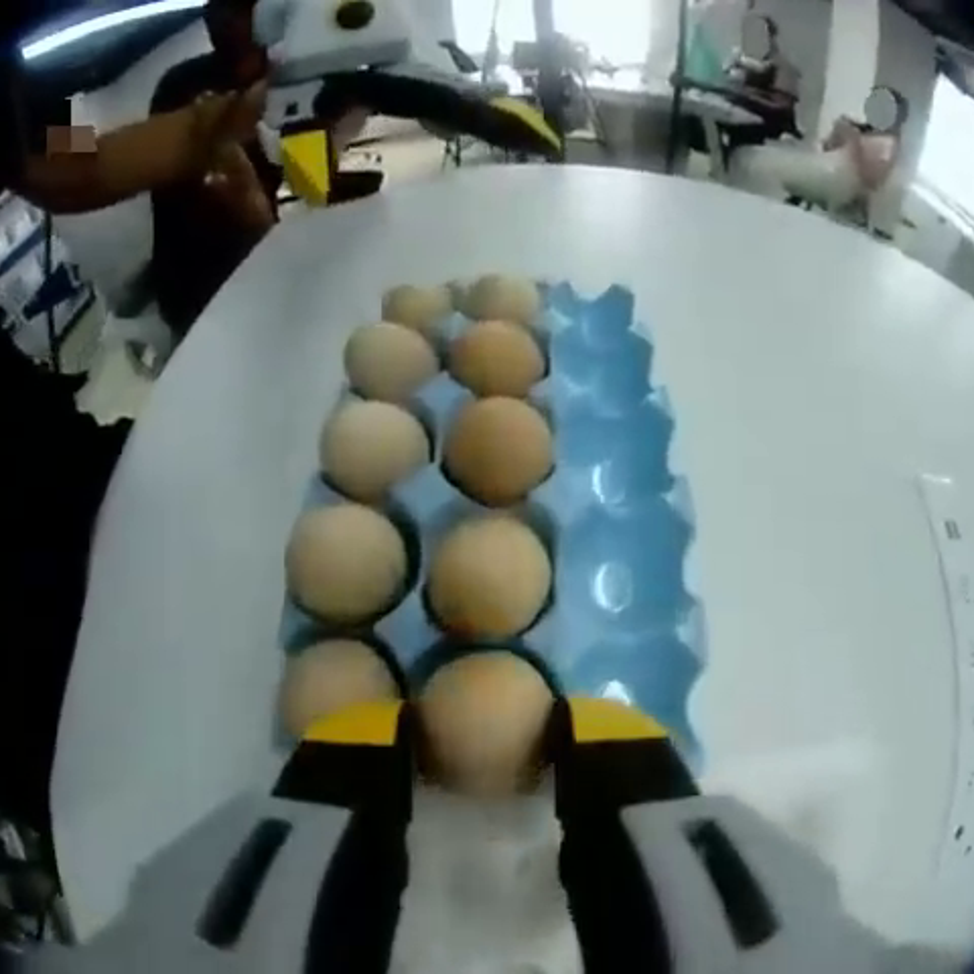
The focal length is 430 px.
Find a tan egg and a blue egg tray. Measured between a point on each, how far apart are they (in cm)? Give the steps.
Tan egg: at (490, 569), depth ≈ 12.1 cm
Blue egg tray: at (615, 634), depth ≈ 13.3 cm
Offset in the image plane ≈ 4.9 cm
Depth offset = 13.3 - 12.1 = 1.2 cm
Total distance = sqrt(offset in the image plane^2 + depth offset^2) = sqrt(4.9^2 + 1.2^2) = 5.0 cm
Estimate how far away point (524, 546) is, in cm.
12.8
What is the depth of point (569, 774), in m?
0.07
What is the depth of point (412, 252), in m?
0.30
